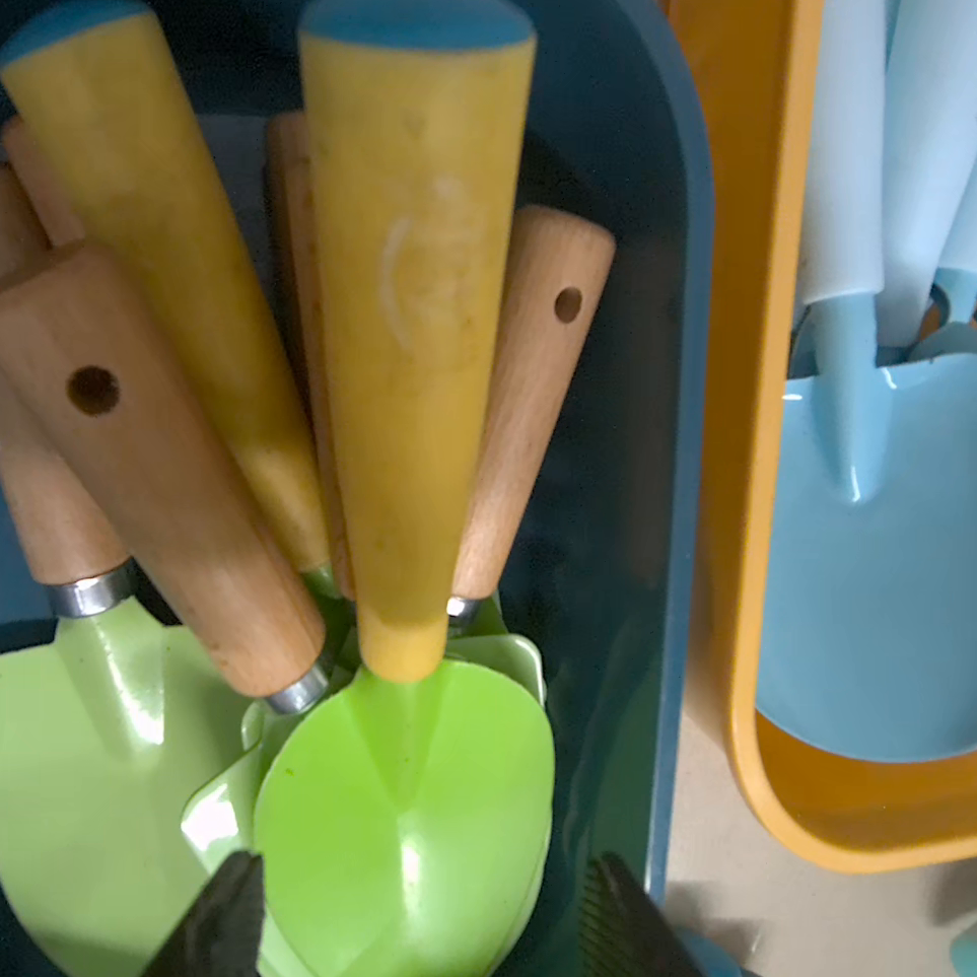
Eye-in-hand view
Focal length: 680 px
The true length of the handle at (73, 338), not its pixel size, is 7.7 cm.
